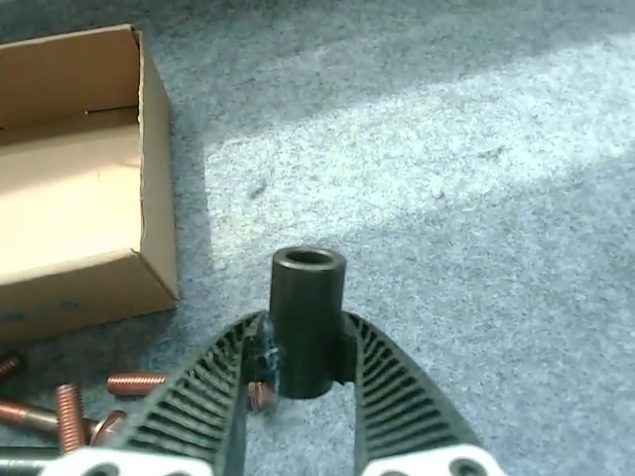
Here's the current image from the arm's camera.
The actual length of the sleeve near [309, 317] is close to 4.0 cm.
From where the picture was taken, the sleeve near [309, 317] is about 11.1 cm away.
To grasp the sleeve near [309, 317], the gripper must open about 1.8 cm.
